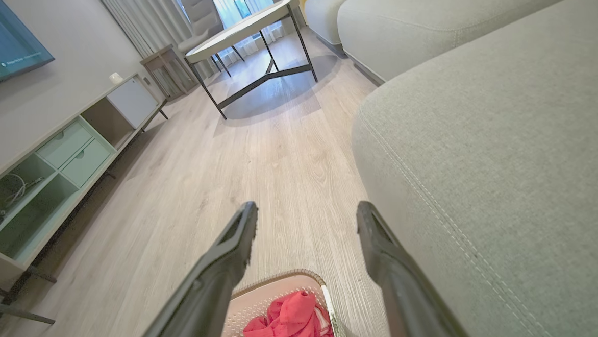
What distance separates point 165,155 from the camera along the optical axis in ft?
6.003

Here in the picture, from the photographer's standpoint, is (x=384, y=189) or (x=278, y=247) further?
(x=278, y=247)

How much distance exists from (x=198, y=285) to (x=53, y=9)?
3.864m

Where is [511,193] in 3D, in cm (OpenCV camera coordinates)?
(19.7, 2.4, 22.6)

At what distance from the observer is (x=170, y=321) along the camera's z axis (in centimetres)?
6.7

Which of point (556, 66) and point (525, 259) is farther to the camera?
point (556, 66)

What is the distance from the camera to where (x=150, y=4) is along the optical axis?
331.7 centimetres

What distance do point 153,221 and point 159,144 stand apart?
3.632ft

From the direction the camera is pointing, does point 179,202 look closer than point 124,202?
Yes

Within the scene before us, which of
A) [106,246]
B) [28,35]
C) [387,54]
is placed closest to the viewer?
[387,54]

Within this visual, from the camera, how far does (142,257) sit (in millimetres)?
1026

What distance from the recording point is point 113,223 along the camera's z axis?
138.0 cm

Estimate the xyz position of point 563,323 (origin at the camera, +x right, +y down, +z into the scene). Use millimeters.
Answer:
(190, 111, 168)

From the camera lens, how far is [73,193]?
4.793 feet

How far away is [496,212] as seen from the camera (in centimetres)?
22.7

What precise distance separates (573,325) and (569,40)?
1.190ft

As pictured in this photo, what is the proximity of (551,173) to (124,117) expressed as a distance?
247.6cm

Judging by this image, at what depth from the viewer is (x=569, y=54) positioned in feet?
0.964

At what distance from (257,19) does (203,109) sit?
1120 mm

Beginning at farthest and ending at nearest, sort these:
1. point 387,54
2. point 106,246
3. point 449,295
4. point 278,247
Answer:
point 106,246 > point 387,54 > point 278,247 > point 449,295

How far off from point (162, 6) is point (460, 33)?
13.158 feet

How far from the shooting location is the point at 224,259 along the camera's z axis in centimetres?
8.7

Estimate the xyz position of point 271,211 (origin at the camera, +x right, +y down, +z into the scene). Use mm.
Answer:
(-97, 152, 891)
